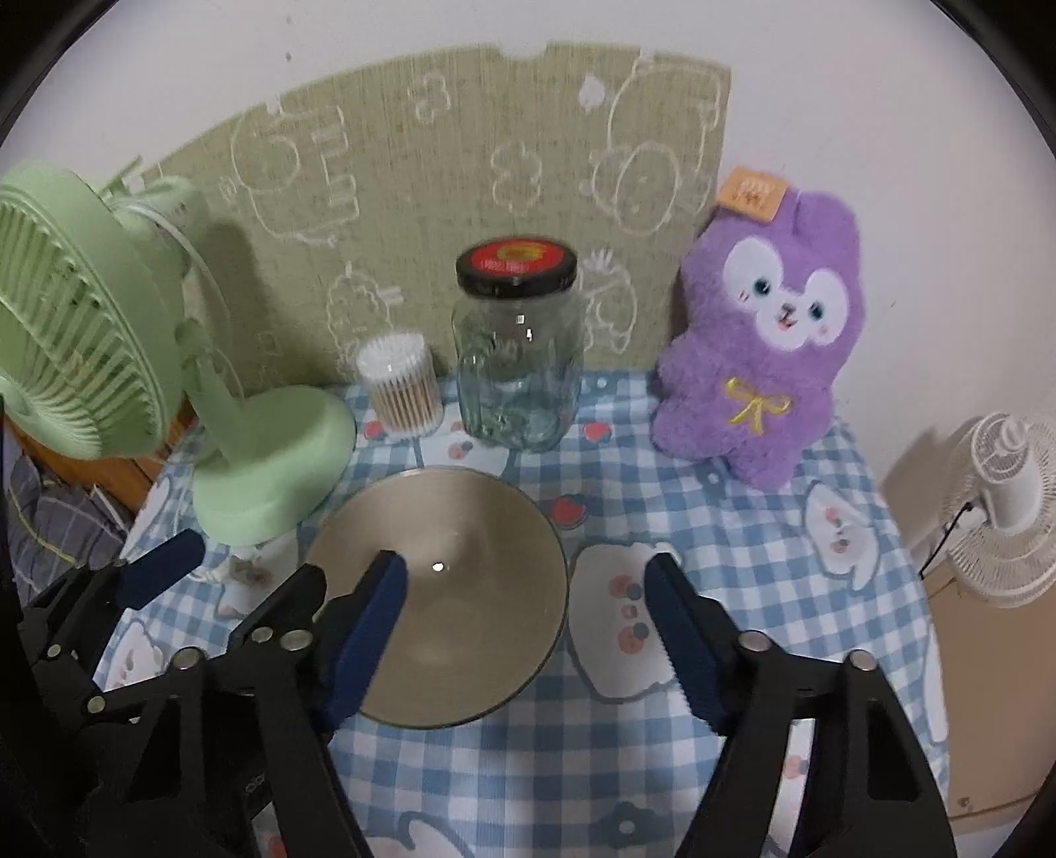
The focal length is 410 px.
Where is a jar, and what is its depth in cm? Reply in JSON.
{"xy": [519, 350], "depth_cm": 23.2}
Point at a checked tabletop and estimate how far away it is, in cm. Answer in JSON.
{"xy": [726, 548], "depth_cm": 23.8}
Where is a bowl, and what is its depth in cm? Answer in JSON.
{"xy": [456, 581], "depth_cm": 20.3}
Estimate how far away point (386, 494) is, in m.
0.20
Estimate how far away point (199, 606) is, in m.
0.22
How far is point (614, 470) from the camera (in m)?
0.29
